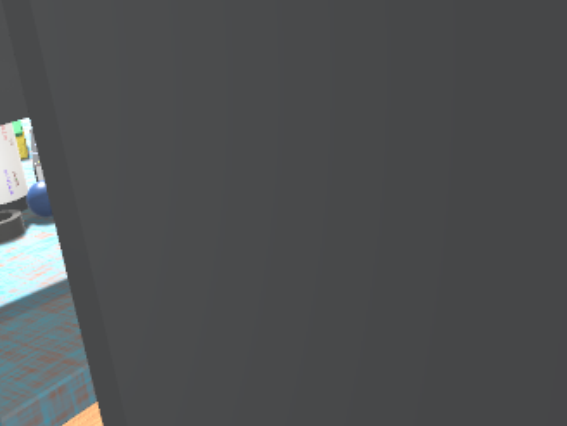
Which one's nearer, the spot at x=45, y=425 or the spot at x=0, y=241? Answer: spot at x=45, y=425
Which one's nearer, the spot at x=477, y=293 or the spot at x=239, y=284? Answer: spot at x=239, y=284
Which one's nearer, the spot at x=149, y=347 or the spot at x=310, y=338? Answer: spot at x=149, y=347
